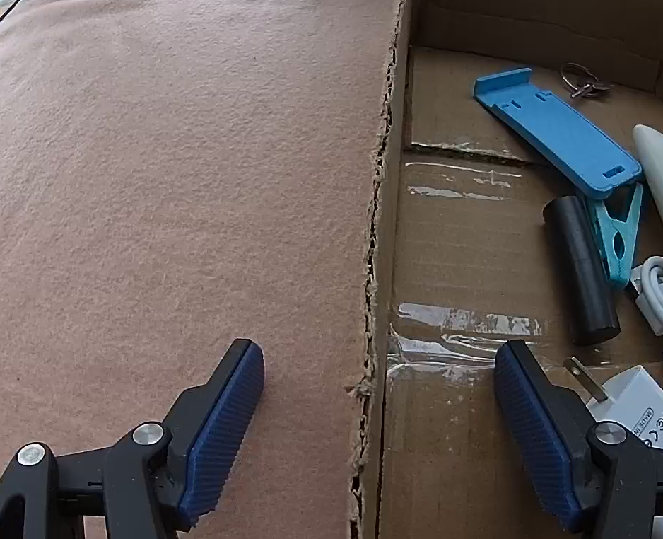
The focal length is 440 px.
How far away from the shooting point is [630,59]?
17.9 centimetres

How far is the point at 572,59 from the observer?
188 millimetres

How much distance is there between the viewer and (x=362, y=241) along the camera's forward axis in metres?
0.152

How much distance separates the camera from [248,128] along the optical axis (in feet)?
0.594

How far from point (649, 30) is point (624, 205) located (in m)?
0.118

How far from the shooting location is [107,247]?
154 mm

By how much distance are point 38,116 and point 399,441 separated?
241 millimetres

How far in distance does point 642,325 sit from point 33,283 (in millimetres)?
230

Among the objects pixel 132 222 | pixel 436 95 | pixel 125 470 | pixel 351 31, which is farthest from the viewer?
pixel 351 31

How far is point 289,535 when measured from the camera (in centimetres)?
10.8

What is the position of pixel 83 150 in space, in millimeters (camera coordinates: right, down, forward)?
(-120, -53, 179)

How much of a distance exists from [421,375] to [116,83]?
21.0 cm

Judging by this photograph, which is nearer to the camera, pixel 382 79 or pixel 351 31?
pixel 382 79

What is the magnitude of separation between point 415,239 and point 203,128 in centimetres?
10.6

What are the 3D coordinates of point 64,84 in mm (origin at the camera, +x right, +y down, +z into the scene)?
(-163, -104, 207)

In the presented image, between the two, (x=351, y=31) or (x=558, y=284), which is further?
(x=351, y=31)

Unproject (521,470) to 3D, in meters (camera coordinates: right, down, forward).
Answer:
(0.053, 0.060, 0.108)

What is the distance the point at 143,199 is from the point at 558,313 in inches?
6.36

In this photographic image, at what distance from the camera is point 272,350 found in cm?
13.5

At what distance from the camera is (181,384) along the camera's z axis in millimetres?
129

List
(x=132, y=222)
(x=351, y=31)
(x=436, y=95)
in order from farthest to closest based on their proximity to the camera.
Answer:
(x=351, y=31) > (x=436, y=95) > (x=132, y=222)

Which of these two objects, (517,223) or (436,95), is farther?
(436,95)

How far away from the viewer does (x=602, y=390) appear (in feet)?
0.332
